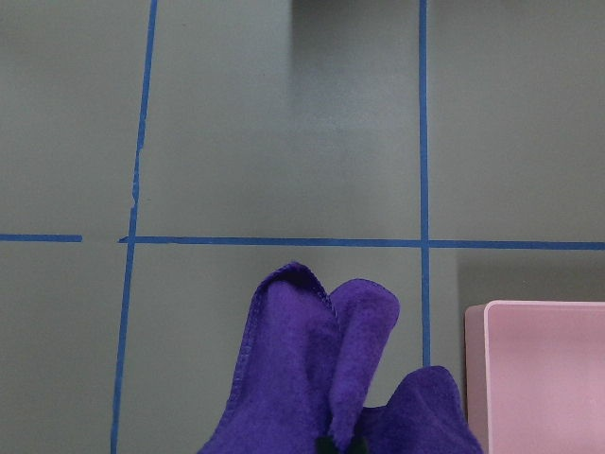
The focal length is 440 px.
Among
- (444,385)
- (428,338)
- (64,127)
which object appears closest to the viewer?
(444,385)

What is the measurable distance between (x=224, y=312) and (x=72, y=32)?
48.3cm

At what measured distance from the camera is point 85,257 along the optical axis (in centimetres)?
60.7

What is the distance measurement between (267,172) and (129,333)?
0.286 meters

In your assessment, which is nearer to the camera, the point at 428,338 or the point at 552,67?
the point at 428,338

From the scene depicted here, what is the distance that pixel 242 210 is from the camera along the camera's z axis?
1.979 ft

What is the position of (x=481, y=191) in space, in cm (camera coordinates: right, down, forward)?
(23.8, -4.6, 58.6)

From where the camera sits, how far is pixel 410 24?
62.7 centimetres

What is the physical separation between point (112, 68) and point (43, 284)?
0.326m

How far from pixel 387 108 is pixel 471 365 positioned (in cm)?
35.3

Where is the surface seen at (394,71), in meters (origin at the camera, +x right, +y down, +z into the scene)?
(0.129, -0.218, 0.618)

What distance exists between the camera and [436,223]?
584 millimetres

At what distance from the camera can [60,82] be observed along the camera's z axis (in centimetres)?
64.9

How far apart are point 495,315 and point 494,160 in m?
0.206

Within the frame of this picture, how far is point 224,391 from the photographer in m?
0.568

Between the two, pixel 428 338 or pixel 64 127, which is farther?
pixel 64 127

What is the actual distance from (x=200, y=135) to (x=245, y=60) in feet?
0.423

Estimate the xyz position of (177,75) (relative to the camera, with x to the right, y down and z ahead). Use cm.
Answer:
(-18.5, -22.0, 63.9)

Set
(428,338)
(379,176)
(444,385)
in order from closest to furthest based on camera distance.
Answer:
(444,385) → (428,338) → (379,176)

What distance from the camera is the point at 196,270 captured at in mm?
595

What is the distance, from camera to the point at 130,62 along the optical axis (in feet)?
2.121

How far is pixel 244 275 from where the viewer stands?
1.935 ft

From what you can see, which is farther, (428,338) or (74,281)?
(74,281)
